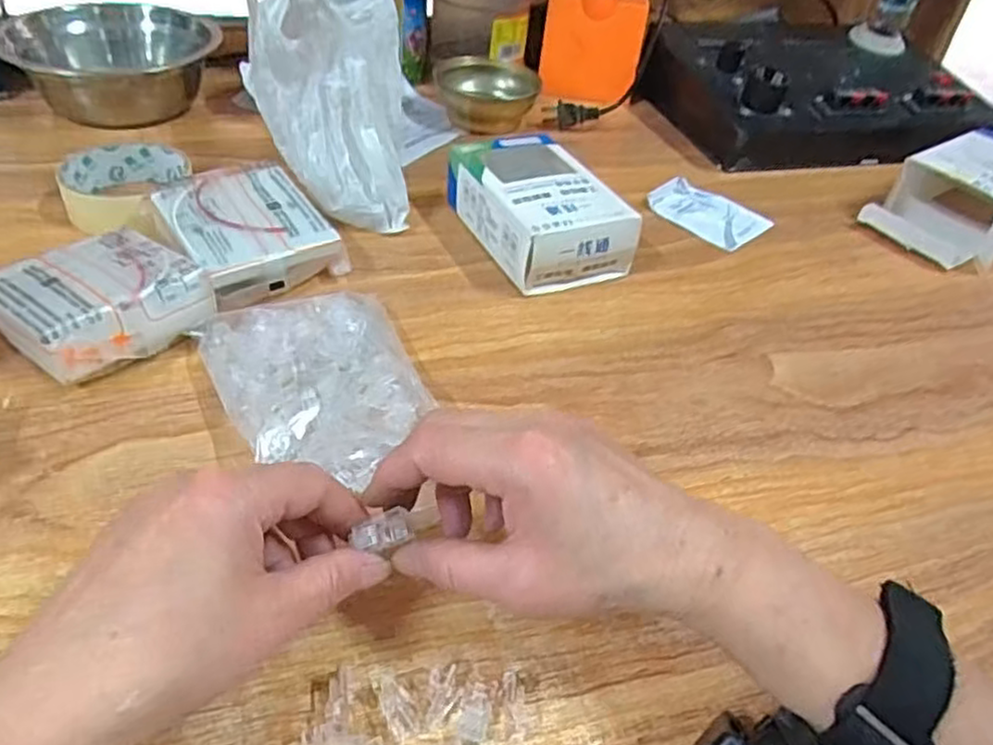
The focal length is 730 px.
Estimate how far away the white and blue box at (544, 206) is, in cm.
51.6
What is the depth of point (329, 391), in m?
0.371
